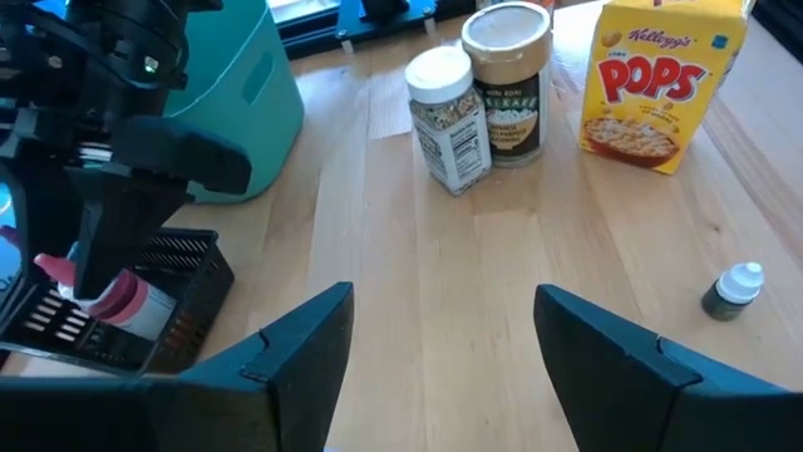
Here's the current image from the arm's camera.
(1) If you reflected this image in a mirror held along its bottom edge, would the reflection show the white cap at <439, 75> to the right or left of the bottle at <734, 290>?
Solution: Left.
(2) If the camera pans right, does the bottle at <734, 290> leave the frame later or earlier than whatever is at the centre right now?
Solution: Later.
(3) Which direction, right or left, would a camera pan that heads toward the black bin at <48, 330>?
Solution: Left.
